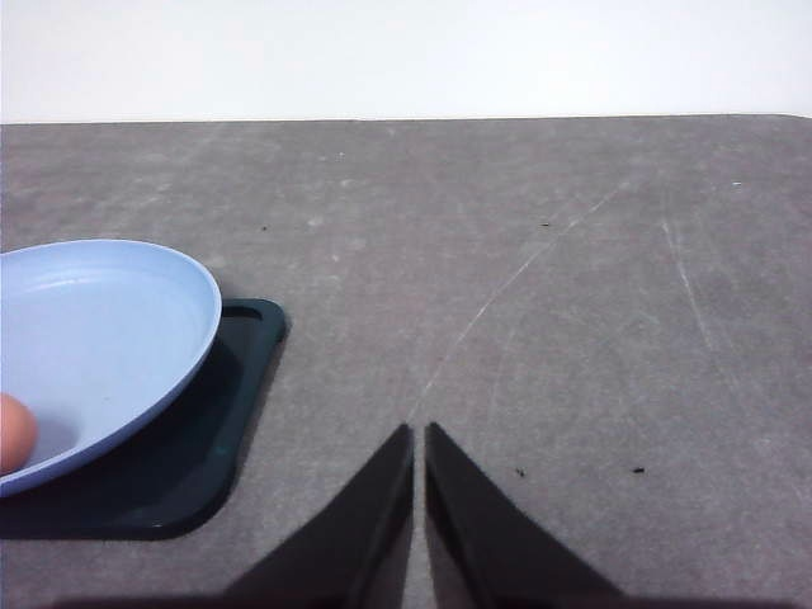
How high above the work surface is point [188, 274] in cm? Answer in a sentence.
Its height is 3.0cm.

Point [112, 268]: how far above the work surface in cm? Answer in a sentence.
Its height is 2.3cm.

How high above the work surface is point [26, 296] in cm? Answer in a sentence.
Its height is 1.7cm.

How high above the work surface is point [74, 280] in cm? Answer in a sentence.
It's 1.8cm up.

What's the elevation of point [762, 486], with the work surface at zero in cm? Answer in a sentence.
It's 0.0cm up.

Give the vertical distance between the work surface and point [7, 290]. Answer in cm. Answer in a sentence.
Its height is 2.1cm.

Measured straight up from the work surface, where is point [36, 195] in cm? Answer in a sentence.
Its height is 0.0cm.

